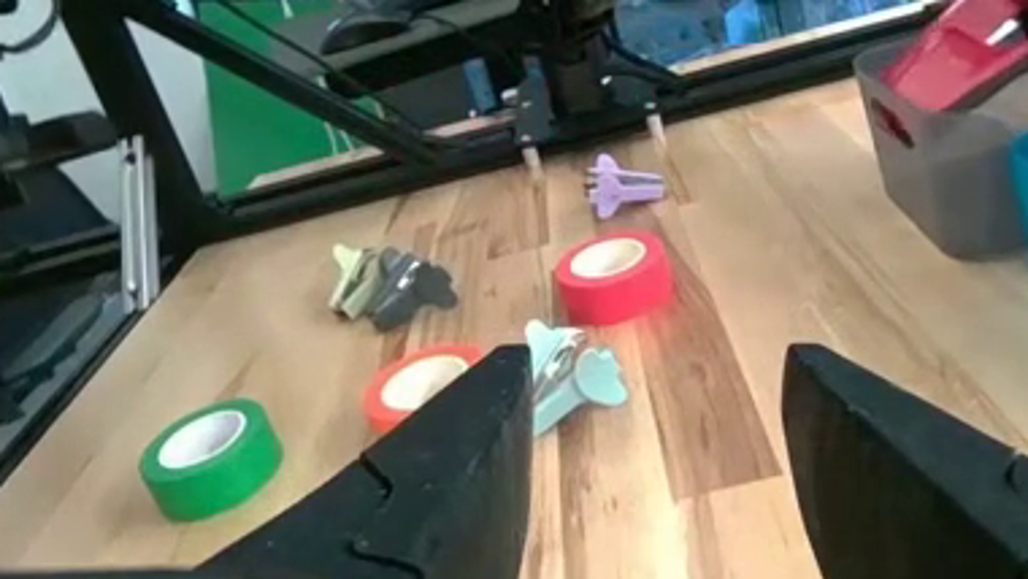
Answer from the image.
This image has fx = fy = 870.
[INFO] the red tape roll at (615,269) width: 6.3 centimetres
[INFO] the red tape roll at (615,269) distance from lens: 49.1 centimetres
